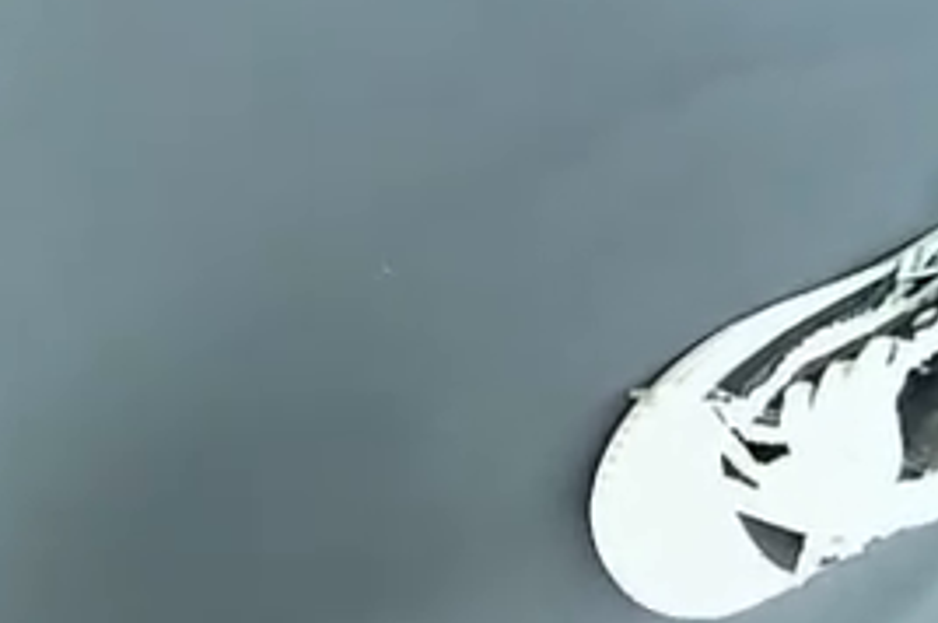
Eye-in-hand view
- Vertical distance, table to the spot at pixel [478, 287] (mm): 0
